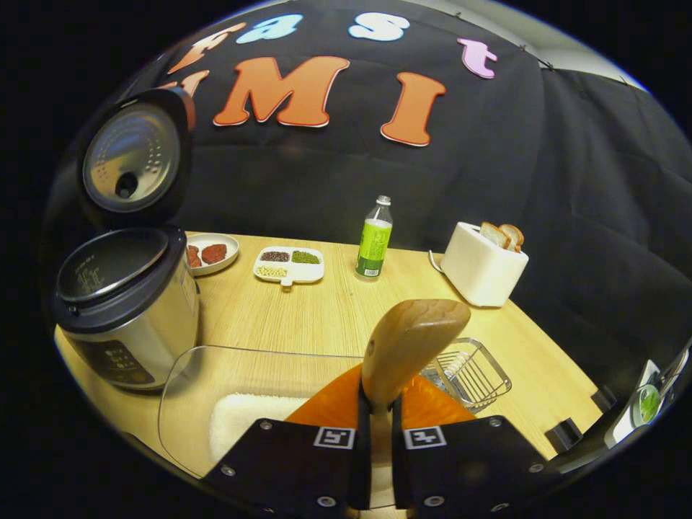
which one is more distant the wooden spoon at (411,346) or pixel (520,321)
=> pixel (520,321)
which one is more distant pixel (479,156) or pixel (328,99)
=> pixel (479,156)
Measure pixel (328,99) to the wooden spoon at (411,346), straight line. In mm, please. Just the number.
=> 706
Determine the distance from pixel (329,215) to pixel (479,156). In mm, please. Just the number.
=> 566
